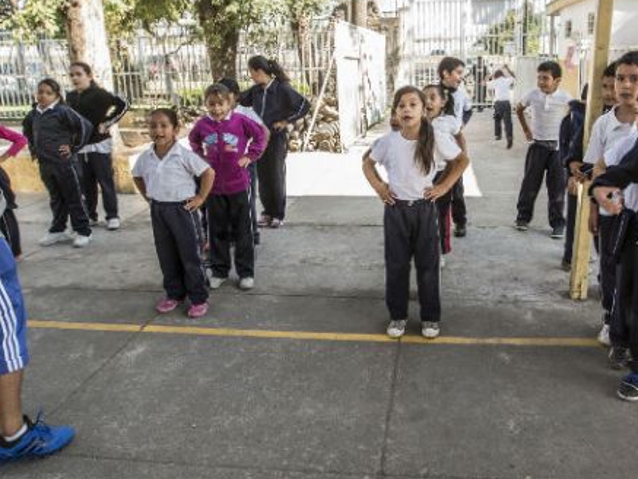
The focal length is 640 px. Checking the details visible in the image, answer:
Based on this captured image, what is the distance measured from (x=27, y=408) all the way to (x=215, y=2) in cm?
994

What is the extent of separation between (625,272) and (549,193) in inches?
111

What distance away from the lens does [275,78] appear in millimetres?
6683

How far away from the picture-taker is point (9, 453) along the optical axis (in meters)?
2.91

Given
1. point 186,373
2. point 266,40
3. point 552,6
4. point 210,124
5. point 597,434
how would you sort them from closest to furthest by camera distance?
point 597,434 < point 186,373 < point 210,124 < point 266,40 < point 552,6

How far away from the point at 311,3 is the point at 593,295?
399 inches

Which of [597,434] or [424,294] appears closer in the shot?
[597,434]

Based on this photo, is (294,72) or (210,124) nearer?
(210,124)

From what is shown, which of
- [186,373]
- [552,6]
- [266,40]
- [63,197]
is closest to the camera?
[186,373]

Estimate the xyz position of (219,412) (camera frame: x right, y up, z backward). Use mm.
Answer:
(-520, -901, -3347)

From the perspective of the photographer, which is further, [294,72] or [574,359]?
[294,72]

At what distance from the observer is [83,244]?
21.3 feet

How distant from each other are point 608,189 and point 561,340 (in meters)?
1.21

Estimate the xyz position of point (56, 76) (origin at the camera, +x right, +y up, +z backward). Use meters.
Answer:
(-4.77, 2.95, -11.32)

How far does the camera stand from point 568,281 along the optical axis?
5.01 meters

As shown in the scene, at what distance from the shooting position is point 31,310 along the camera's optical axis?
4864 millimetres

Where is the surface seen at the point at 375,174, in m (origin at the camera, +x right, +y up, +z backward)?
(0.36, 0.41, -4.05)

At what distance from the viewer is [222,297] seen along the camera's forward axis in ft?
16.3

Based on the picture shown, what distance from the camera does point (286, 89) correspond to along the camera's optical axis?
21.7ft

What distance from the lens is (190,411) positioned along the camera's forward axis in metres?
3.37

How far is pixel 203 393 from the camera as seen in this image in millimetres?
3549

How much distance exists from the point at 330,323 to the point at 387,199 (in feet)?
3.35

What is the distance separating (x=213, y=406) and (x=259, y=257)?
2.65m
